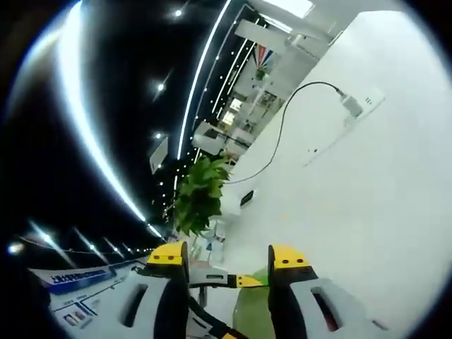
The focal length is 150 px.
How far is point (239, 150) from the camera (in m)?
4.583
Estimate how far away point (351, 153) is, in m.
0.228
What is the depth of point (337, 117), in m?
0.305
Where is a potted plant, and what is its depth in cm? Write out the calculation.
Pixel: (201, 194)
Opposite edges: (178, 190), (220, 198)
Span in pixels = √((220 - 178)² + (198 - 190)²) = 43 px
True span ≈ 17.6 cm
Depth = focal length × true span / span in pixels = 150 × 17.6 / 43 = 61.4 cm
